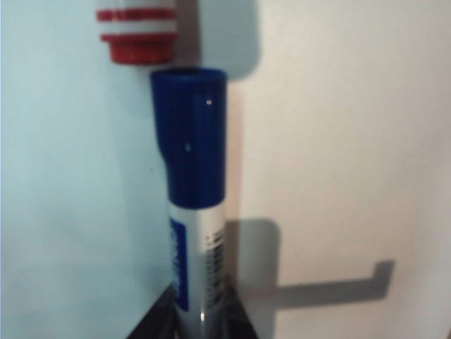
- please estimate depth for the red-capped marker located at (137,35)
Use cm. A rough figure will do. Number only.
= 6
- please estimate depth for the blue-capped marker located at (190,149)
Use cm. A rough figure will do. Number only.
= 7
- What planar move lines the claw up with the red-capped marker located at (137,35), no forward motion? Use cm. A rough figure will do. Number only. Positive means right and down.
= [-1, -7]
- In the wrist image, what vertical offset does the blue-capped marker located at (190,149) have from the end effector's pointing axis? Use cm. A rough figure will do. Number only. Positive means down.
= -5
